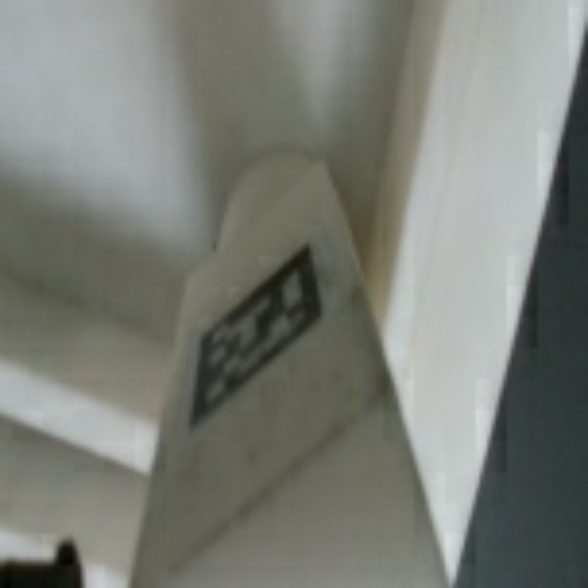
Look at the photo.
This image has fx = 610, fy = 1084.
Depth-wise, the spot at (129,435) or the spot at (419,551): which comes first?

The spot at (419,551).

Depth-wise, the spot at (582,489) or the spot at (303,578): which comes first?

The spot at (303,578).

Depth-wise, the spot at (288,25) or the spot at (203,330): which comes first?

The spot at (203,330).

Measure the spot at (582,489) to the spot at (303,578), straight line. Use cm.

13.3 centimetres.

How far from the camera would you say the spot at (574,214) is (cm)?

15.4 centimetres.

